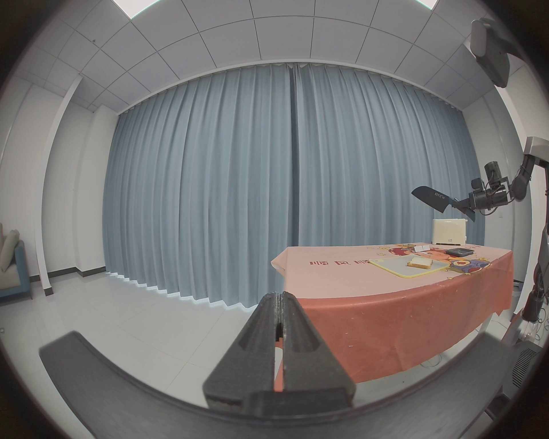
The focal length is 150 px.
how far away is the spot at pixel (254, 230) from the spot at pixel (160, 171)
[feet] Answer: 4.4 feet
What's the distance from my viewpoint to the spot at pixel (252, 292) (feet)? Answer: 4.6 feet
What is the Euclidean distance between the spot at pixel (217, 325) and the spot at pixel (326, 126) (feet)? Answer: 7.1 feet
Tell me how far it is between the spot at pixel (252, 292) and the spot at pixel (179, 141). [feet] Answer: 6.2 feet
please estimate depth for the spot at pixel (254, 230)
[feet] Answer: 4.5 feet
Which of the spot at pixel (160, 171) or the spot at pixel (217, 325) is the shorter distance from the camera? Answer: The spot at pixel (217, 325)
What's the camera's distance to the spot at pixel (326, 126) (feet)? Answer: 4.3 feet
I want to know how far the spot at pixel (292, 159) is from the camera. [feet] Answer: 4.4 feet
